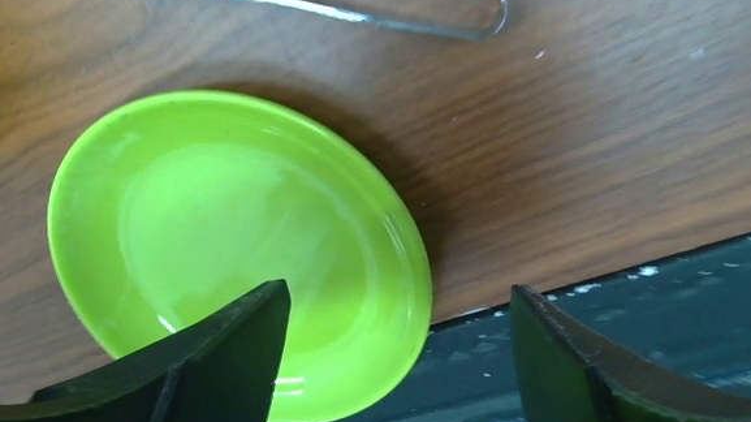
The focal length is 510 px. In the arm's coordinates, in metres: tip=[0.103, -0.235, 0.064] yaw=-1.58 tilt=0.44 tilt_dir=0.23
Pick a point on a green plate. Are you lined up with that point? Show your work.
Green plate: pixel (198, 196)
Spot straight below the gripper: (410, 244)
Error right in the image ~ -0.084 m
Error up in the image ~ 0.008 m
Image right, in the arm's axes = (cos(yaw), sin(yaw)) = (cos(-1.58), sin(-1.58)) = (-0.009, -1.000)
Image up, in the arm's axes = (-sin(yaw), cos(yaw)) = (1.000, -0.009)
Move = error right * image right + error up * image up = -0.084 * (-0.009, -1.000) + 0.008 * (1.000, -0.009) = (0.009, 0.084) m
Goal = tip + move = (0.103, -0.235) + (0.009, 0.084) = (0.112, -0.151) m
Distance to move = sqrt(0.009**2 + 0.084**2) = 0.084 m
Lined up (within 0.02 m)? 0.084 >= 0.02, so no
